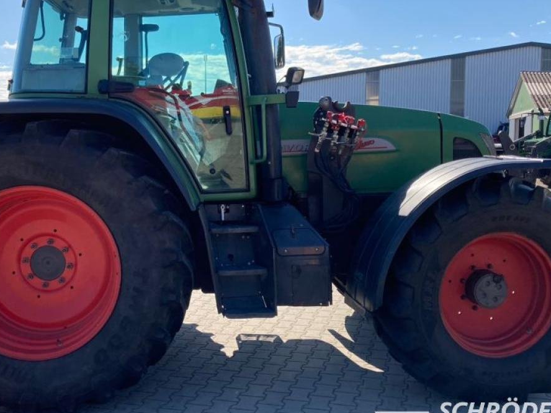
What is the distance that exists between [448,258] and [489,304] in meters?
0.39

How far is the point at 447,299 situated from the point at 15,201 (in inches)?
103

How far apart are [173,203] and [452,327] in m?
1.83

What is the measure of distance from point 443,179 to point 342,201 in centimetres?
92

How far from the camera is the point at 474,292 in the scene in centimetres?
359

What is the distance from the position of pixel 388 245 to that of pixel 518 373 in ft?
3.46

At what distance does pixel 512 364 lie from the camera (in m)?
3.55

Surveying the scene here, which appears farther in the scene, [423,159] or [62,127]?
[423,159]

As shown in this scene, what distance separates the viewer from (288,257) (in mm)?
3456

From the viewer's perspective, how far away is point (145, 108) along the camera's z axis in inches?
138

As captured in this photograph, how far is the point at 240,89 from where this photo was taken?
3.69 meters

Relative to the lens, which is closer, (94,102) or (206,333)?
(94,102)

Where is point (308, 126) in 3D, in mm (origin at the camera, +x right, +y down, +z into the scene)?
(233, -568, 4277)

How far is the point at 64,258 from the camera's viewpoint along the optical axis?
3444 mm

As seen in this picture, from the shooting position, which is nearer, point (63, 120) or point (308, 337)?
point (63, 120)

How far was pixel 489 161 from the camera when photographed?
366 centimetres

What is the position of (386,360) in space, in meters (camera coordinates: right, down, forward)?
(0.77, 1.08, 4.27)

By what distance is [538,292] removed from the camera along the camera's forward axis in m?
3.76

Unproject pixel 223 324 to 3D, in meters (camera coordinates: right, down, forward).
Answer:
(-0.45, 1.01, 5.14)

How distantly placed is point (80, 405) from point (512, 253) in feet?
8.90

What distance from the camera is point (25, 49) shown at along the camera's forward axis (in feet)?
11.7
